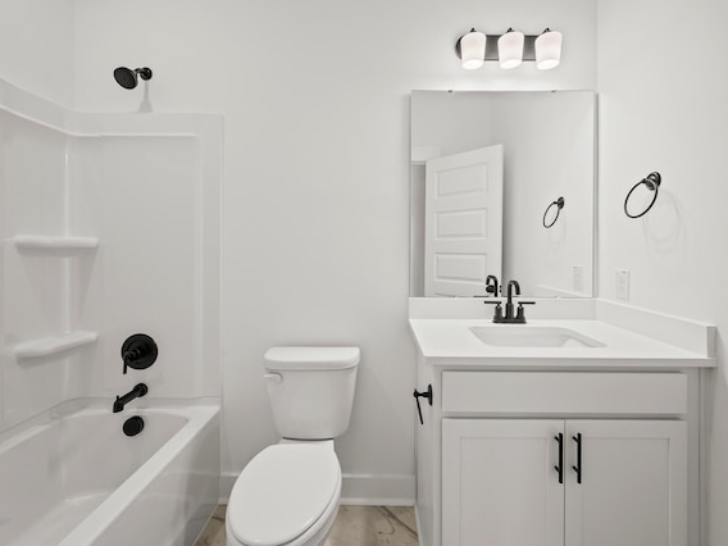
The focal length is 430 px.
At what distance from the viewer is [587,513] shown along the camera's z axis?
1.21 metres

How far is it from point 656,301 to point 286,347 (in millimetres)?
1449

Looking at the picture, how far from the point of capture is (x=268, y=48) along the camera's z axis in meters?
1.93

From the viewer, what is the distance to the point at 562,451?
1.19m

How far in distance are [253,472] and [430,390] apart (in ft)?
2.09

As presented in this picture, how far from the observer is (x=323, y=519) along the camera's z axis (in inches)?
47.2

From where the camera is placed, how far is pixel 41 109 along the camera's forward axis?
1.75 metres

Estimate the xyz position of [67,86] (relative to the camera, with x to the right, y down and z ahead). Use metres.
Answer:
(-1.30, -0.82, 1.91)

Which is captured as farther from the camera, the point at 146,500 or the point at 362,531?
the point at 362,531

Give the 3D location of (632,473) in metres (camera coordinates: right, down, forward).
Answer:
(0.77, 0.57, 1.20)

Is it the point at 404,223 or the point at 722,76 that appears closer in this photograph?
the point at 722,76

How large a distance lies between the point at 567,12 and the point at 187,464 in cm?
248

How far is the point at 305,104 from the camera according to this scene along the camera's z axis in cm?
194

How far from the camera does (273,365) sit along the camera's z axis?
1.73 meters

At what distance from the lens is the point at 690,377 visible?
4.00 ft

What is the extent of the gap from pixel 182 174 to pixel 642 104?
1872mm

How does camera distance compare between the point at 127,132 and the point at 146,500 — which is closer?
the point at 146,500

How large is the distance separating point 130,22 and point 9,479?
1.90 metres

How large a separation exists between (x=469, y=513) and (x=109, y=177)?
196 cm

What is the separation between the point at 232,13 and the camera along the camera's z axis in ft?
6.33

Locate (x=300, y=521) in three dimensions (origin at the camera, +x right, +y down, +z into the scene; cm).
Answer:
(-17, 67, 116)
